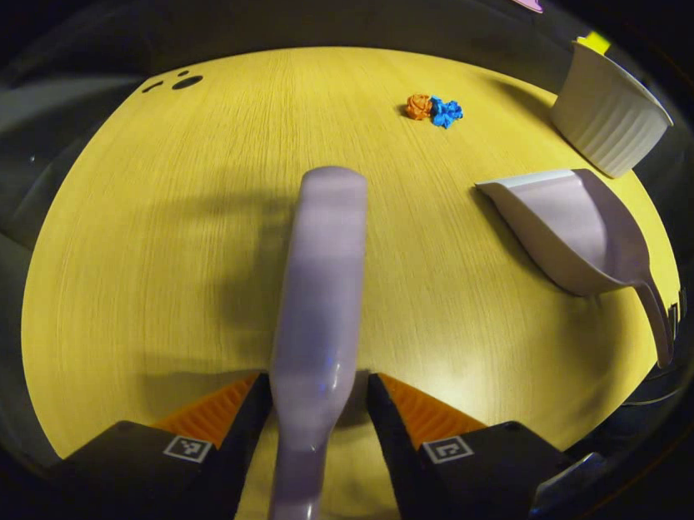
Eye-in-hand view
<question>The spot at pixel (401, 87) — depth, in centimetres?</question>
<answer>26.5 centimetres.</answer>
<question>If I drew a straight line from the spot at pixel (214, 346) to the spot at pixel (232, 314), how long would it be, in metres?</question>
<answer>0.027 metres.</answer>
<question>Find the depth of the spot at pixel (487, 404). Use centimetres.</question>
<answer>14.0 centimetres.</answer>
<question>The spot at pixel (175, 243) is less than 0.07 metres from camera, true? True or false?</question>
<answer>False.</answer>
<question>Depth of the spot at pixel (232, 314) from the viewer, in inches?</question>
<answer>5.9 inches.</answer>
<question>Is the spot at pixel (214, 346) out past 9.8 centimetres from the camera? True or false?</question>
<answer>True.</answer>
